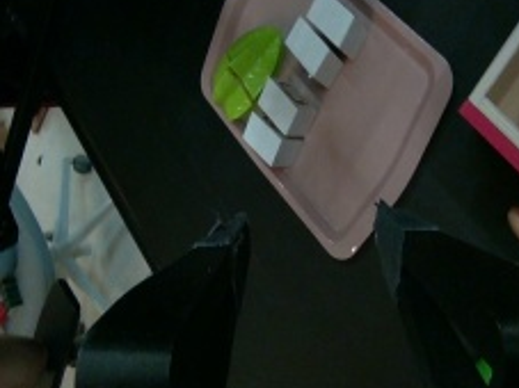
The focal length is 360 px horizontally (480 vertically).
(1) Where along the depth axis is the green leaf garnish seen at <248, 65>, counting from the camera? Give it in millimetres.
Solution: about 361 mm
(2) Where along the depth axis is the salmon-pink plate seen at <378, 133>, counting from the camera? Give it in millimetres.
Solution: about 324 mm
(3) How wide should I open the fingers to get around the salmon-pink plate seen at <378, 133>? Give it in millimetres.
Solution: about 242 mm
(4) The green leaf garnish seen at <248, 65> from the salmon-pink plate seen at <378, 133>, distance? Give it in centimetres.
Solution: about 13.9 cm
